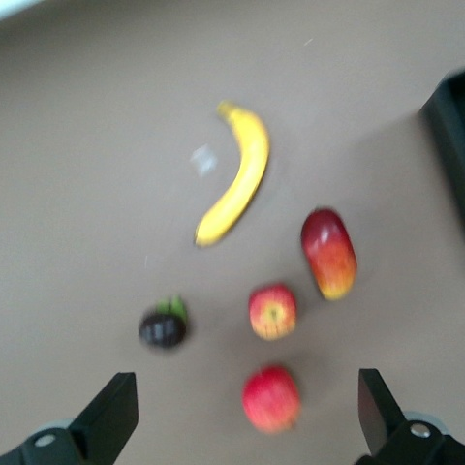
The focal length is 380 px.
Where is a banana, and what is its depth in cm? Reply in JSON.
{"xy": [246, 125], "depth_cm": 49.3}
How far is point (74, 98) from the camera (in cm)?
50.2
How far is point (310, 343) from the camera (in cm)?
54.2
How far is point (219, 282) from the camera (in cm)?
53.0
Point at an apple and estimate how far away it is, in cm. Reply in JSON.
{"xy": [272, 402], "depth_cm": 48.4}
